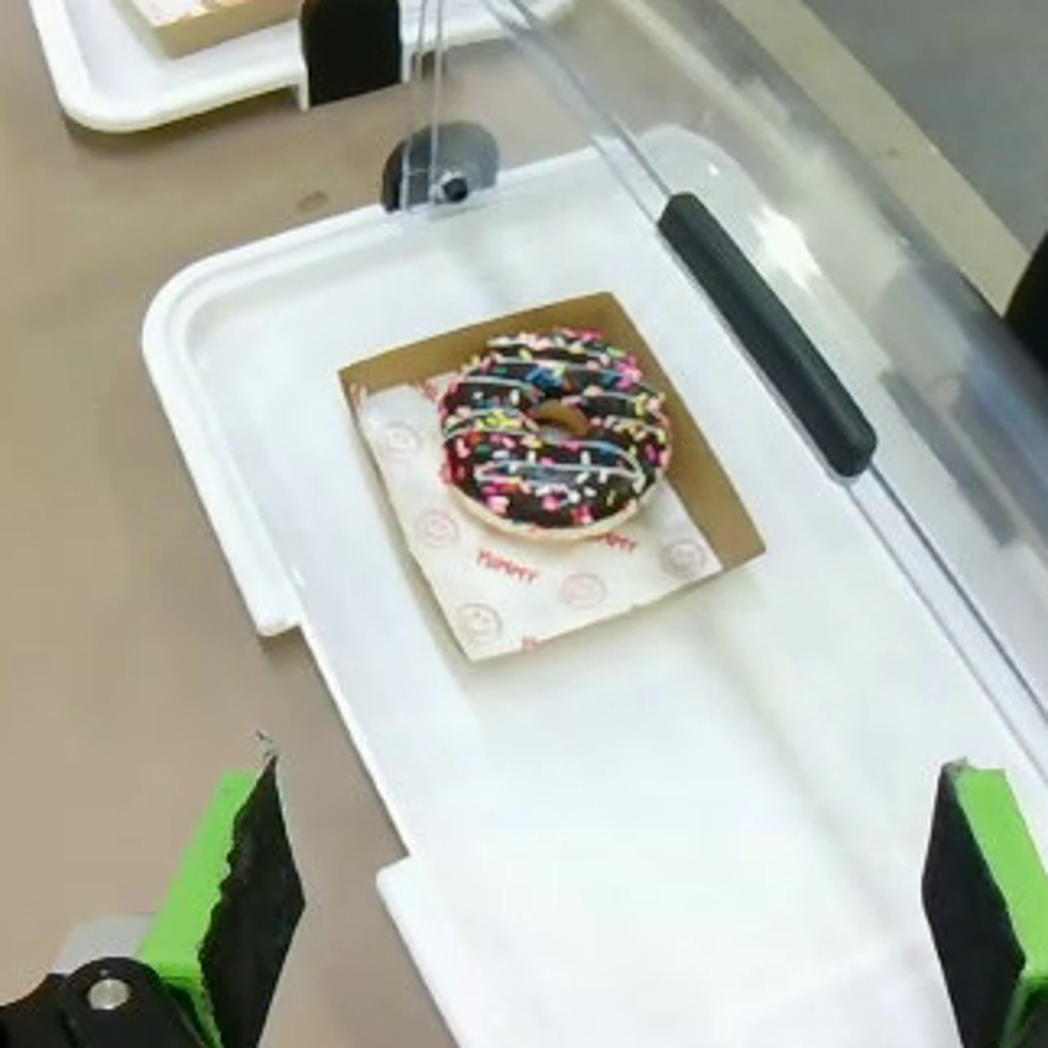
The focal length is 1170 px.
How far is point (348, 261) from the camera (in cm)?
52.2
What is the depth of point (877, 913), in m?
0.41
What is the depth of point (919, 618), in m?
0.48
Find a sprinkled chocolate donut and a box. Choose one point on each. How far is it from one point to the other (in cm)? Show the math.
Sprinkled chocolate donut: pixel (553, 426), depth ≈ 46.7 cm
Box: pixel (695, 475), depth ≈ 47.6 cm
Gap across the image ≈ 6.1 cm
Depth gap = 47.6 − 46.7 = 0.9 cm
Distance = √(gap across the image² + depth gap²) = √(6.1² + 0.9²) = 6.2 cm
